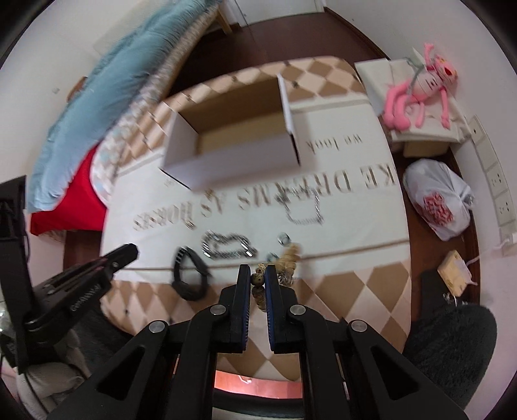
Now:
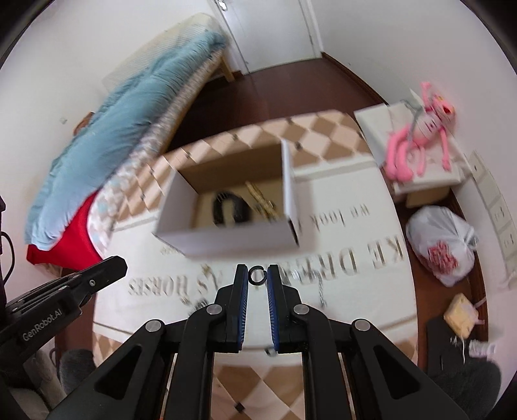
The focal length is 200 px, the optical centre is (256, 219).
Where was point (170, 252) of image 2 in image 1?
[174, 183]
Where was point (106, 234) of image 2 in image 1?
[110, 181]
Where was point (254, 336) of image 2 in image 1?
[255, 253]
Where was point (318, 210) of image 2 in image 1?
[314, 137]
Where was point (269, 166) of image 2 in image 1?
[267, 99]
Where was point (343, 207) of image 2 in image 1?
[338, 136]
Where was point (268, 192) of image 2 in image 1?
[266, 122]
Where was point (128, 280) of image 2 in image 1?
[132, 217]
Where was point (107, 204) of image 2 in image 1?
[109, 153]
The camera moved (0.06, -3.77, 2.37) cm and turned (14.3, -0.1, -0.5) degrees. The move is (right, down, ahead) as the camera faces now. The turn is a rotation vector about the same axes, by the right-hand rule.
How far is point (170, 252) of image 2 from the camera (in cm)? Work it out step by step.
In image 1: (174, 183)
Lens distortion: too large to triangulate
Depth by eye: about 30.6 cm
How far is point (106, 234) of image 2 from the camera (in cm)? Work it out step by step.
In image 1: (110, 181)
Lens distortion: too large to triangulate
Depth by eye: about 41.9 cm
